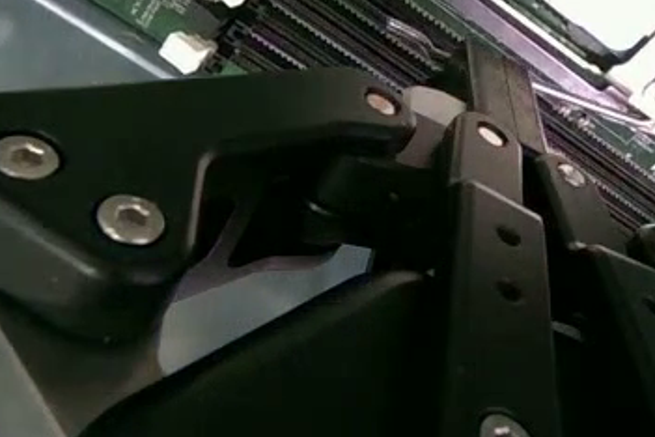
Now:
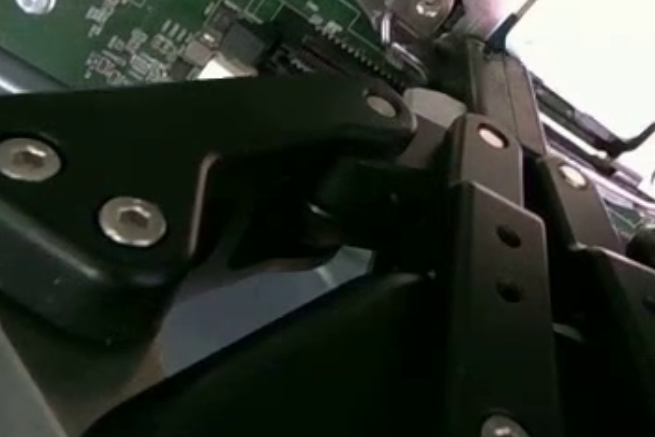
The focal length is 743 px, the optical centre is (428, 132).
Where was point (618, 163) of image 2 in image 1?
[610, 77]
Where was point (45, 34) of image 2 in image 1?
out of view
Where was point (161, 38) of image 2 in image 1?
out of view
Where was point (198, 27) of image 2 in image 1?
out of view
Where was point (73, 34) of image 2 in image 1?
out of view
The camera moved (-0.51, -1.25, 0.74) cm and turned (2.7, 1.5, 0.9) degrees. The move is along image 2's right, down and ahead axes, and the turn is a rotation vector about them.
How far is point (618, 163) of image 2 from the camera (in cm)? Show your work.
Same point in image 1: (610, 77)
Lens distortion: small
Corrected for the turn = (610, 77) rotated by (-2.7, -1.5, -0.9) degrees = (588, 110)
Parallax in y = 110 − 163 = -53 px
Pixels from centre = 110 − 132 = -22 px
Depth = (focal length × move down − pixels from centre × move ahead) ÷ parallax = (743 × (-1.25) − (-22) × 0.74) ÷ (-53) = (-928.75 − (-16.28)) ÷ (-53) = -912.47 ÷ (-53) = 17.2 cm
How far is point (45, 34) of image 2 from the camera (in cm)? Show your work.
Same point in image 1: out of view, so can't triangulate
Depth ≈ 16.0 cm
